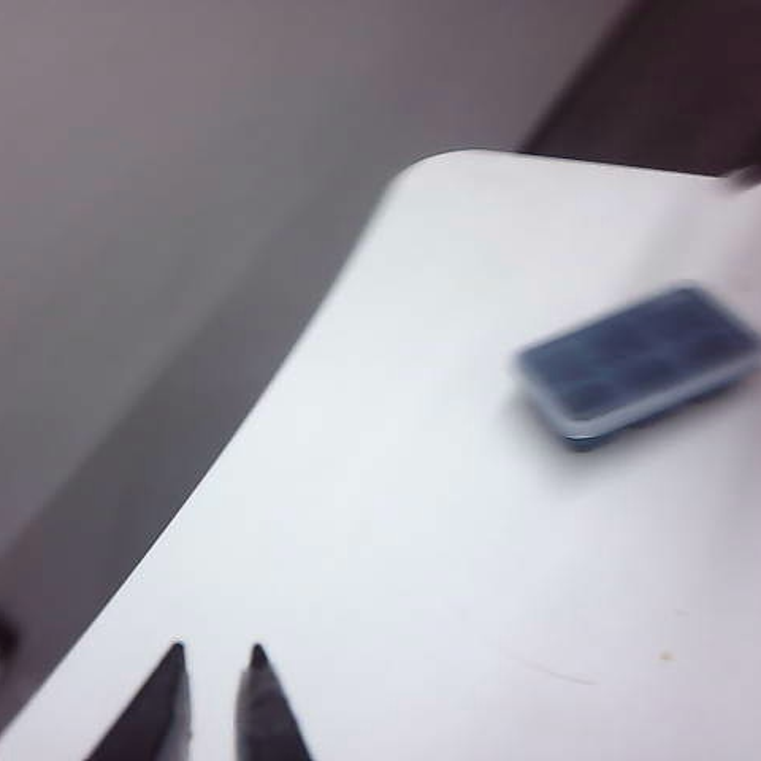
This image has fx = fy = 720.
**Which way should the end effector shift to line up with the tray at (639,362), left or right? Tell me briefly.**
Easy: right.

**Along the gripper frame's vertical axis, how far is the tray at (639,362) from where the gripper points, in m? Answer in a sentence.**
The gripper should go 0.096 m down.

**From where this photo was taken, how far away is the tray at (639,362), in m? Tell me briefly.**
Around 0.382 m.

